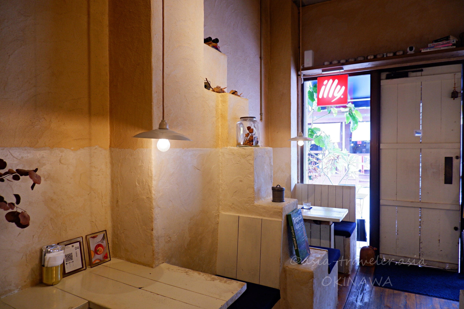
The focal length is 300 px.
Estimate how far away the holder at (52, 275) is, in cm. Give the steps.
Opposite edges: (62, 263), (43, 283)
True span ≈ 12.3 cm
Apparent span = √((62 - 43)² + (283 - 263)²) = 28 px
Distance = focal length · true span / apparent span = 300 · 12.3 / 28 = 131.8 cm
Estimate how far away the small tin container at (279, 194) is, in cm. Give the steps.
Opposite edges: (278, 184), (278, 202)
True span ≈ 12.0 cm
Apparent span = 202 - 184 = 18 px
Distance = focal length · true span / apparent span = 300 · 12.0 / 18 = 200.0 cm
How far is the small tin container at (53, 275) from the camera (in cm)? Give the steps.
Opposite edges: (62, 263), (43, 283)
True span ≈ 12.4 cm
Apparent span = √((62 - 43)² + (283 - 263)²) = 28 px
Distance = focal length · true span / apparent span = 300 · 12.4 / 28 = 132.9 cm
